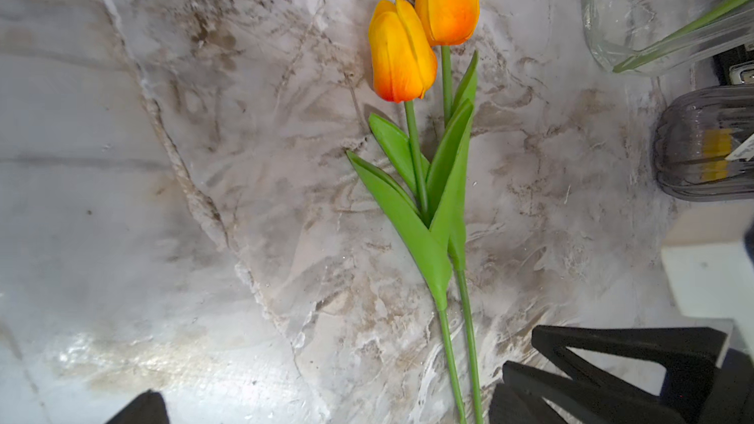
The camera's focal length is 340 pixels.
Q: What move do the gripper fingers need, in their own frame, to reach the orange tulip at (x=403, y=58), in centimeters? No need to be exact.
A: 4 to the right, 8 up, 12 forward
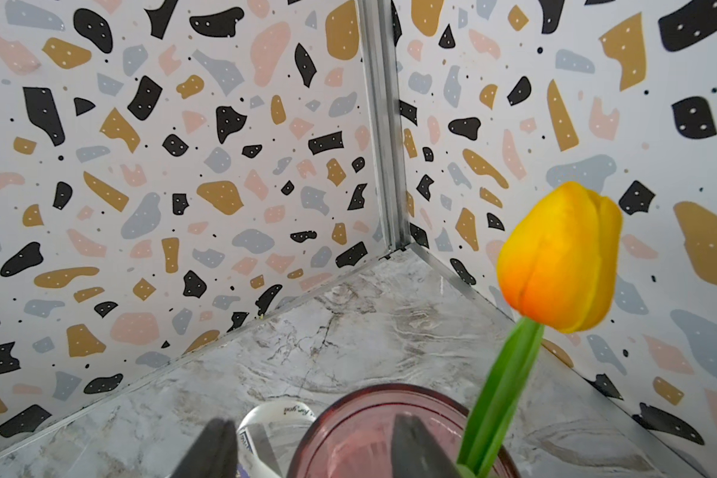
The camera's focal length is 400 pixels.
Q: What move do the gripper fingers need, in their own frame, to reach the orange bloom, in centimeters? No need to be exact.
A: 7 to the right, 2 up, 4 forward
